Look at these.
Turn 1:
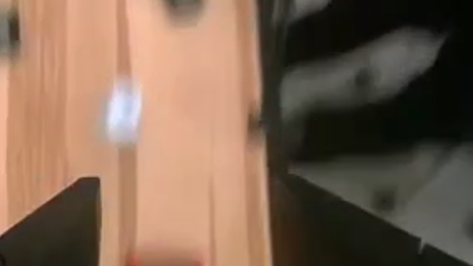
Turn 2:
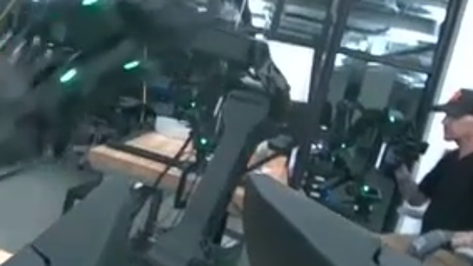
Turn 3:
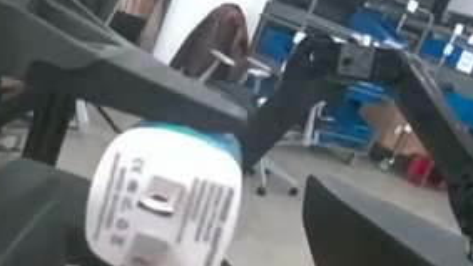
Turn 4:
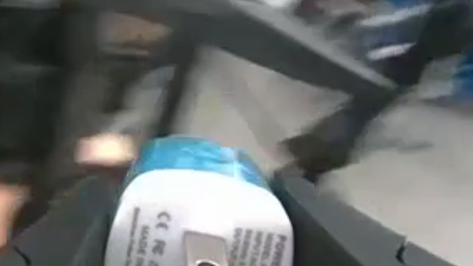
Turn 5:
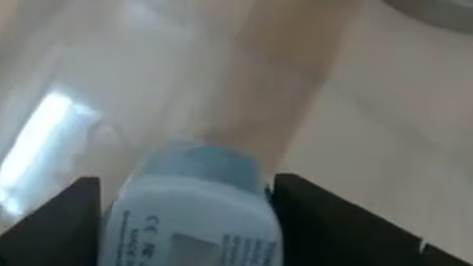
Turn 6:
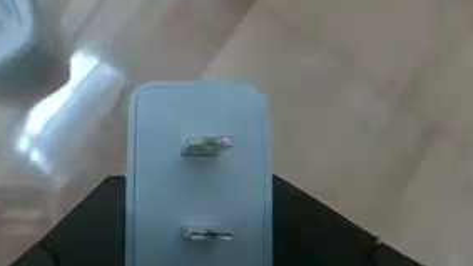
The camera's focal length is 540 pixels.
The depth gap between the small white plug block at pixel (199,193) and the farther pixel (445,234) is 8.5 cm.
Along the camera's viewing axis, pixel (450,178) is 17.4 cm out.
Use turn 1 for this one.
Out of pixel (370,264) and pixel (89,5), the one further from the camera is pixel (89,5).
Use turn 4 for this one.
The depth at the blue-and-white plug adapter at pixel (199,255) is 8.4 cm.
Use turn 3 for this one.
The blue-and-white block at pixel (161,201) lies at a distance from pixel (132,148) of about 1.4 cm.
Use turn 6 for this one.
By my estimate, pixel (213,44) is 16.4 cm from the camera.
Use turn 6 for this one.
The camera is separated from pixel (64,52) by 15.6 cm.
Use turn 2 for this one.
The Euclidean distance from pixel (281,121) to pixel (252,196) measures 68.9 cm.
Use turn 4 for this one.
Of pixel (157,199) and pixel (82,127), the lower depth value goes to pixel (157,199).
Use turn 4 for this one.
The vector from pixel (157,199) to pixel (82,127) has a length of 8.8 cm.
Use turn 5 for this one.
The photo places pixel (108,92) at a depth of 15.8 cm.
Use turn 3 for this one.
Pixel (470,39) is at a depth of 597.7 cm.
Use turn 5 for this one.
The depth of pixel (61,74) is 15.6 cm.
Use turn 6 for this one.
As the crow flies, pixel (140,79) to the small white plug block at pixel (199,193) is 7.8 cm.
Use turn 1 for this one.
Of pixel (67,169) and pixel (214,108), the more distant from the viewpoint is pixel (214,108).
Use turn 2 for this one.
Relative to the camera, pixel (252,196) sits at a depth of 10.3 cm.
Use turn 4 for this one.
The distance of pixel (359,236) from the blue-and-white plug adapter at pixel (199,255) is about 2.3 cm.
